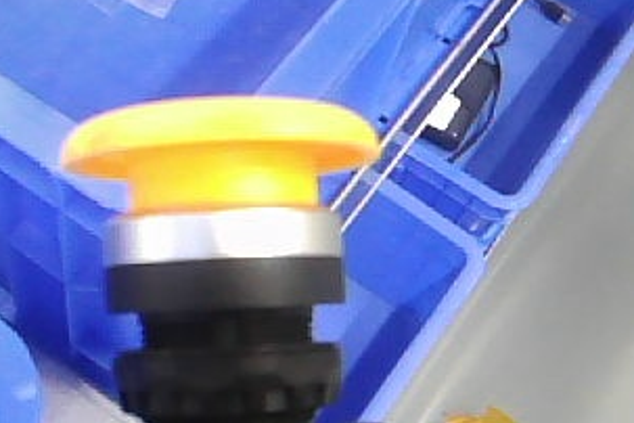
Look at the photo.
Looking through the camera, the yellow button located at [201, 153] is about 11 centimetres away.
